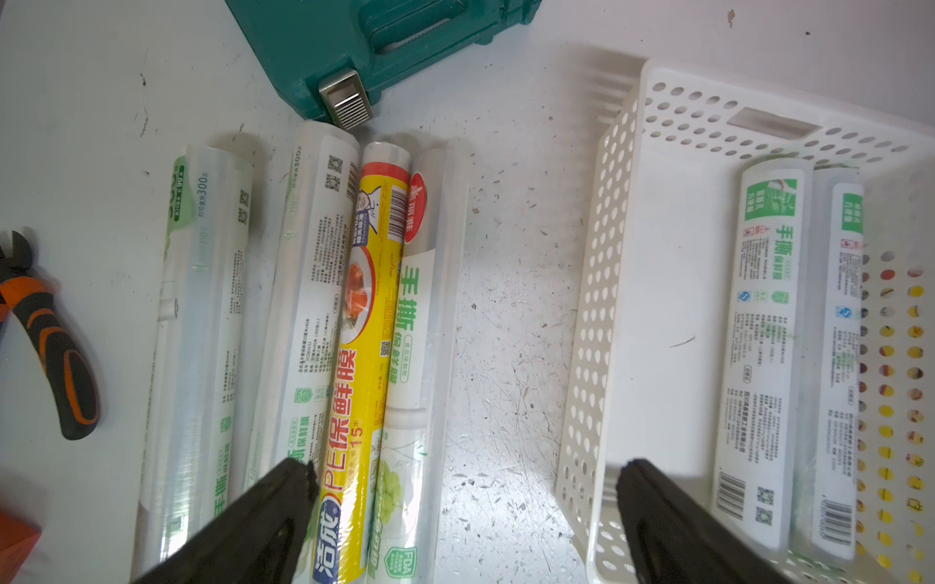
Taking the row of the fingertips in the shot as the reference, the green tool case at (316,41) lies above it.
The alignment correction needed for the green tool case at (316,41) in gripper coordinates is 4.3 inches left and 5.2 inches up.
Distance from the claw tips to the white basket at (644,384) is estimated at 10.0 inches.
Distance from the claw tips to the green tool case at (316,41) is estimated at 11.2 inches.
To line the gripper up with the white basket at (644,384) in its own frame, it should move 6.3 inches right and 4.5 inches down.
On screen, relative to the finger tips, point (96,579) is lower.
